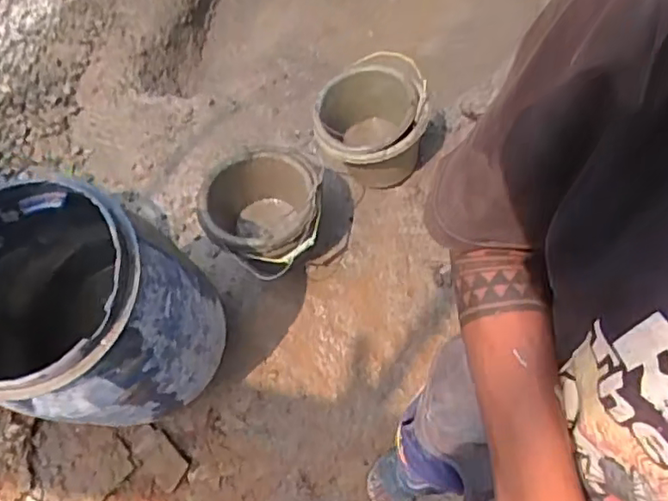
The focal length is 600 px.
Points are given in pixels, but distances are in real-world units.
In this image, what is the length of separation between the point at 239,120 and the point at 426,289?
2.421 ft

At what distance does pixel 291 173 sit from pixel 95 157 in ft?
2.086

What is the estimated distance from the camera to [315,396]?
141.6 centimetres

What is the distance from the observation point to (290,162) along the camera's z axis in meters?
1.384

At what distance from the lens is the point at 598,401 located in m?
0.336

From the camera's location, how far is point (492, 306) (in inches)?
16.35

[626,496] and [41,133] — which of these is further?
[41,133]

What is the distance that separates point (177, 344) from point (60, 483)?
0.568 metres

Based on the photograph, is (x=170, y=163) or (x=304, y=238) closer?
(x=304, y=238)

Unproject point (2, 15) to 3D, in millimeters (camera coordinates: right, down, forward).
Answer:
(-1087, -769, 1971)

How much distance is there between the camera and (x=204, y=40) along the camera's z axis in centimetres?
210.0

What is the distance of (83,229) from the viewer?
1192mm

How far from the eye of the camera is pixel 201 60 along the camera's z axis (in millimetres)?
2074

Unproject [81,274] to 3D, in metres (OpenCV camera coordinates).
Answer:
(-0.548, 0.051, 1.306)

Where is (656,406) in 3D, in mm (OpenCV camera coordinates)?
(156, 76, 291)

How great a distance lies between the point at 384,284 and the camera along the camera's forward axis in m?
1.507

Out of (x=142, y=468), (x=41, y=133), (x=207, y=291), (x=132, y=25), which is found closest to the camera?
(x=207, y=291)

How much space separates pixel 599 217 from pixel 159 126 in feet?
5.425

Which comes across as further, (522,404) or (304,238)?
(304,238)

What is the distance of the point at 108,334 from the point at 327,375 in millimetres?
657

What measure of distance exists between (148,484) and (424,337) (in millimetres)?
735

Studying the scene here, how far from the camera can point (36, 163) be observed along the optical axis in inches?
66.06

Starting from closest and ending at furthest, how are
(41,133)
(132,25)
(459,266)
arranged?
1. (459,266)
2. (41,133)
3. (132,25)
